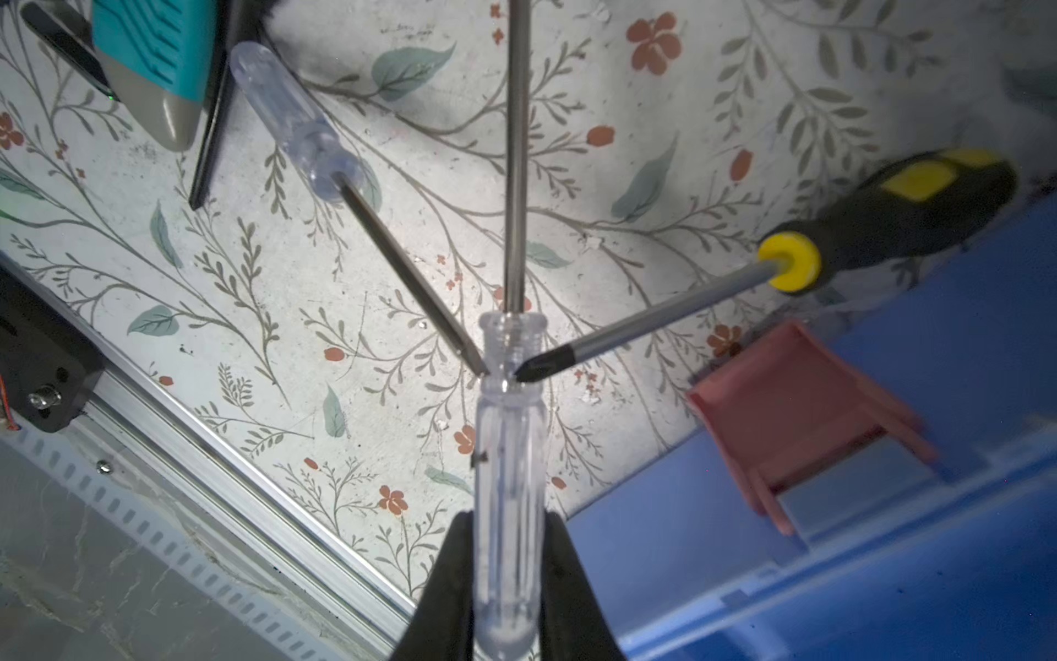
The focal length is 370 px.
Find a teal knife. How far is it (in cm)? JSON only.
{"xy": [153, 52], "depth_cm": 12.0}
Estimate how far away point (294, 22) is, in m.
0.133
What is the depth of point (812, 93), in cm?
11.9
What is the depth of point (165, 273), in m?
0.178
